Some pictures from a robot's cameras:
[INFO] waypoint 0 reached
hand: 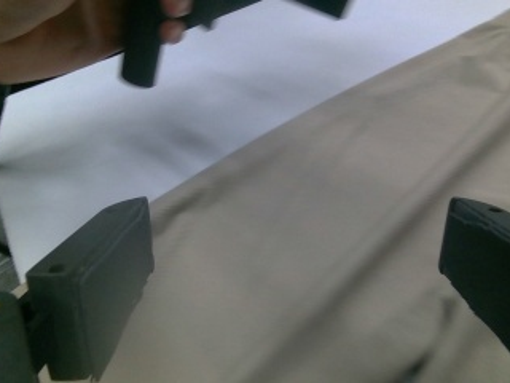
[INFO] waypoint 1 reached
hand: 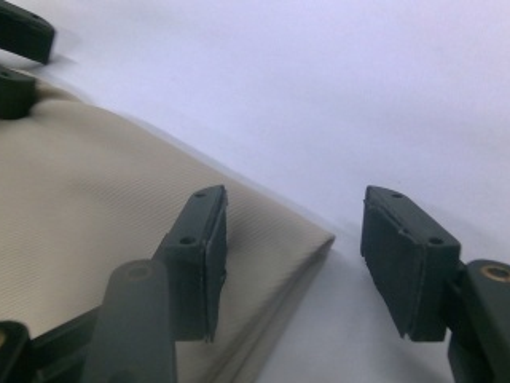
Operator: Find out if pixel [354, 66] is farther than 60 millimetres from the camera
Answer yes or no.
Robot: Yes.
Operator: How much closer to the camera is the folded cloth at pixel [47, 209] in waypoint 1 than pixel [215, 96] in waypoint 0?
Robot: 167 millimetres.
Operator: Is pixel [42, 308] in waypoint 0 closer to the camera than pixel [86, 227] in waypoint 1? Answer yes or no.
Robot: Yes.
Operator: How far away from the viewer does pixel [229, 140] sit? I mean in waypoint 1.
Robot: 140 millimetres.
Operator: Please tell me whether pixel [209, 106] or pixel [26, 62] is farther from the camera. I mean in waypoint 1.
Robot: Pixel [26, 62].
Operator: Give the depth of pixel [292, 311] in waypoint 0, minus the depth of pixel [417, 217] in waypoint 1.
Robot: 74 millimetres.
